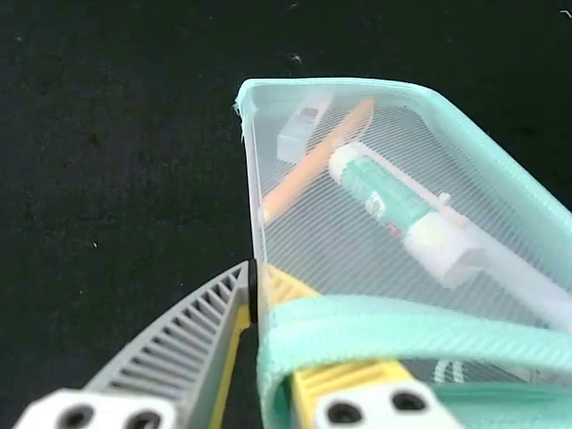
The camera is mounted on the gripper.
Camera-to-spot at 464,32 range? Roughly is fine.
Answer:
31 centimeters
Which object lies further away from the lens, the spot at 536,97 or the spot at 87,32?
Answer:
The spot at 87,32
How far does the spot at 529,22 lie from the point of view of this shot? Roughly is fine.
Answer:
30 centimeters
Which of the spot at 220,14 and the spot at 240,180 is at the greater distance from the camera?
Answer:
The spot at 220,14
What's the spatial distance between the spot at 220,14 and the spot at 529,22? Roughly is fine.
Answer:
24 centimeters
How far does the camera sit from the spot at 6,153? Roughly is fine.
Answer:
31 centimeters
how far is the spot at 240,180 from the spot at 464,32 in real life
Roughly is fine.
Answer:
20 centimeters
